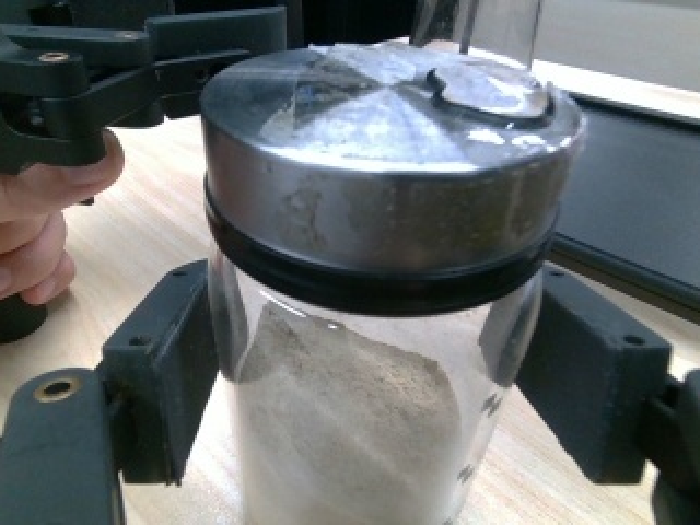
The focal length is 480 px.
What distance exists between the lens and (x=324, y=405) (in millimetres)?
65

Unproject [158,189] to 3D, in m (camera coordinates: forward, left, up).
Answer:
(0.246, 0.101, 0.039)

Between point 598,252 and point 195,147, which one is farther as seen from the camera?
point 195,147

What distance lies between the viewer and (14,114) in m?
0.089

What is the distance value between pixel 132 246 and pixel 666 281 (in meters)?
0.220

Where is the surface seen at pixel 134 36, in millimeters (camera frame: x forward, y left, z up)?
(97, 45, 48)

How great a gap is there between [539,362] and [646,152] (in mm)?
257

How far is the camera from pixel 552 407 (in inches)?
3.37

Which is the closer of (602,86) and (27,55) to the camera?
(27,55)

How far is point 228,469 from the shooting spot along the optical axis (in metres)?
0.127

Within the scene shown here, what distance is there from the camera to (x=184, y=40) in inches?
4.20

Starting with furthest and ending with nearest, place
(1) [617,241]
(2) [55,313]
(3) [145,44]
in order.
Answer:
(1) [617,241]
(2) [55,313]
(3) [145,44]

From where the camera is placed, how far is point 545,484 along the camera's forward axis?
131 millimetres

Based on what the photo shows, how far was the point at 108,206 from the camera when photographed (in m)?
0.231

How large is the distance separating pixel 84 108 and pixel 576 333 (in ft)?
0.312

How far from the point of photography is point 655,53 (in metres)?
1.459
